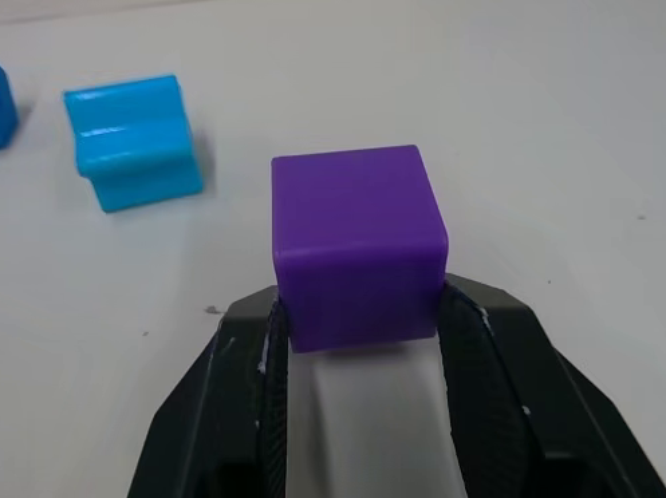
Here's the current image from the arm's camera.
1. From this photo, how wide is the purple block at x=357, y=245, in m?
roughly 0.029 m
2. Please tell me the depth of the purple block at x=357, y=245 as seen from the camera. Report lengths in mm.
It's about 87 mm away.
